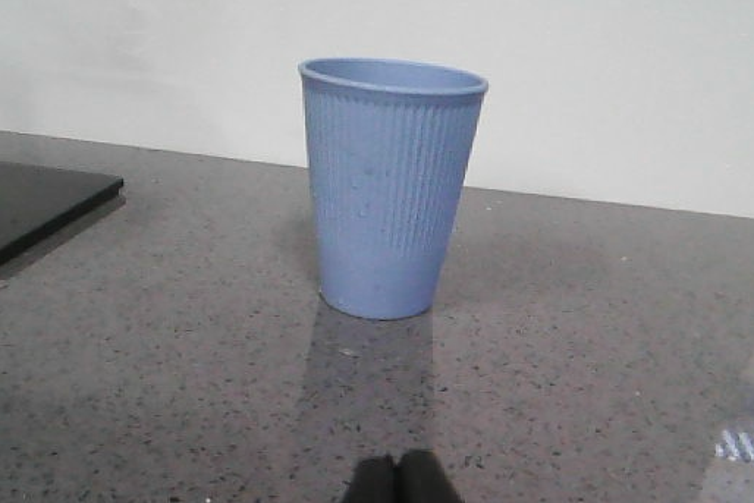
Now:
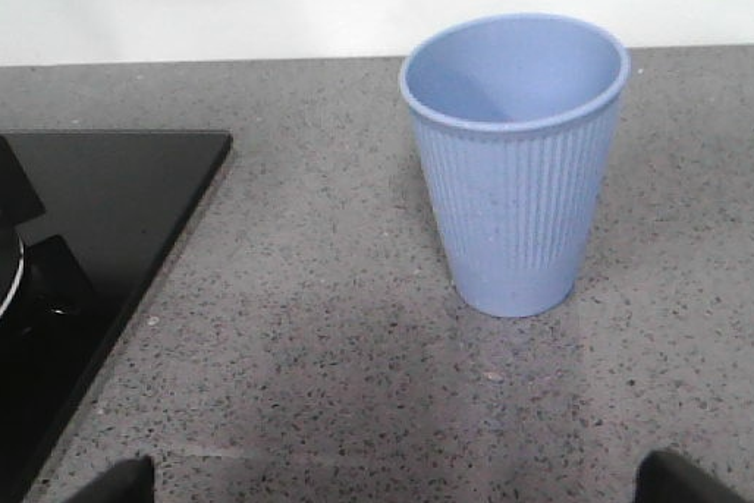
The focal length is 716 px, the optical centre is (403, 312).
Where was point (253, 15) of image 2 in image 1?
[167, 108]
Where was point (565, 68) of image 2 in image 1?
hidden
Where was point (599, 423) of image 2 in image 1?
[444, 389]
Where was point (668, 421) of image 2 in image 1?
[506, 394]
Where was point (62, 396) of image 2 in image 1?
out of view
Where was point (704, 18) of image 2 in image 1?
[552, 172]
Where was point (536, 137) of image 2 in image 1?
[411, 104]
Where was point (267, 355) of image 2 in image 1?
[119, 318]
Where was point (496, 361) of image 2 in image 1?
[352, 343]
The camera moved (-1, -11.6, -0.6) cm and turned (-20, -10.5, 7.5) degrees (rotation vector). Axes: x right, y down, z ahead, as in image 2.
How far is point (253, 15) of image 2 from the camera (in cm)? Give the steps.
Same point in image 1: (167, 108)
Lens distortion: small
Without the rotation = (167, 108) rotated by (20, 10.5, -7.5) degrees = (234, -155)
Disparity in y = -155 - 15 = -170 px
Pixels from centre = -155 - 312 = -467 px
Depth = (focal length × move down - pixels from centre × move ahead) / disparity = (716 × (-11.6) - (-467) × (-0.6)) / (-170) = (-8305.6 - 280.2) / (-170) = -8585.8 / (-170) = 50.5 cm
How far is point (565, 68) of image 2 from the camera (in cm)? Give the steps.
Same point in image 1: hidden, so can't triangulate
Depth by eye ≈ 28.7 cm
